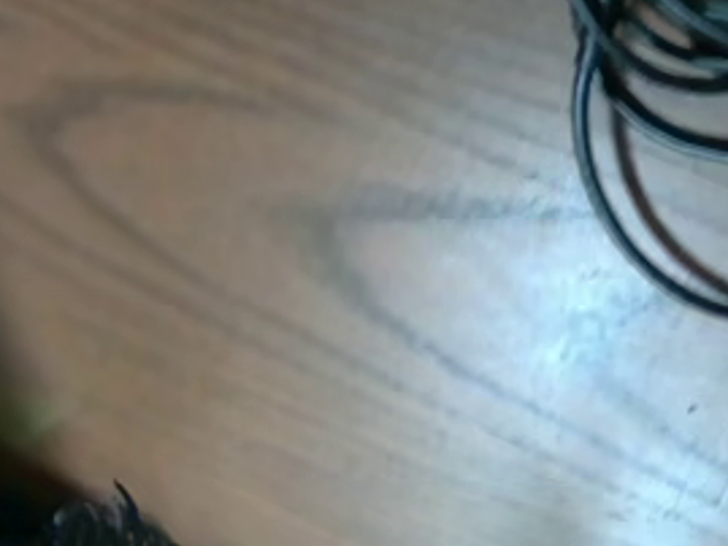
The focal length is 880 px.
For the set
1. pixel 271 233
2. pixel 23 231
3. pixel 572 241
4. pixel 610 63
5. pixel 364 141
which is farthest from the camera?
pixel 23 231

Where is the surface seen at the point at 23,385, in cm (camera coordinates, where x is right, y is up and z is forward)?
(-13.5, -4.6, 39.3)

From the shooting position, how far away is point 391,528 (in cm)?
33.1

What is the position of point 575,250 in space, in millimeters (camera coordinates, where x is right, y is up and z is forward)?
(64, 7, 259)

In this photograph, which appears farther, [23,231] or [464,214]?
[23,231]

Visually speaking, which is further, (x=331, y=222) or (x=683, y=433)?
(x=331, y=222)

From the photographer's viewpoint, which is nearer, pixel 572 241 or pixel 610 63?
pixel 610 63

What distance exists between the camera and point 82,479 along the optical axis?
39.8 centimetres

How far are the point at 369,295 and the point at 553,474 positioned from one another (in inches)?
3.39

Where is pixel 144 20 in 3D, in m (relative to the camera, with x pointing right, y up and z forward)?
(-0.068, 0.082, 0.303)

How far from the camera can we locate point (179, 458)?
36.7 centimetres

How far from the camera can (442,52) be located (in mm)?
258

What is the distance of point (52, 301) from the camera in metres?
0.368

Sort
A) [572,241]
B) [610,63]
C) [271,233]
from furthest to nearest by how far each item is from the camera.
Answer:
[271,233]
[572,241]
[610,63]

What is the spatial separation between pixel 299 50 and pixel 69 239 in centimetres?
12.6

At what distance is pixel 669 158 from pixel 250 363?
6.74 inches

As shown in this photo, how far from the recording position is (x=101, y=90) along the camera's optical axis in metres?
0.321

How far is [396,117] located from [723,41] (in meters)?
0.105

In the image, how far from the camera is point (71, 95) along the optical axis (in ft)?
1.076

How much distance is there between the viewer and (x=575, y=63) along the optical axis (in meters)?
0.240

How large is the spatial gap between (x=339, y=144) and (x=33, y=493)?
0.230m

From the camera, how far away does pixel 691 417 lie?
259 millimetres

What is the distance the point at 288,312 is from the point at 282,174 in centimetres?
4.9
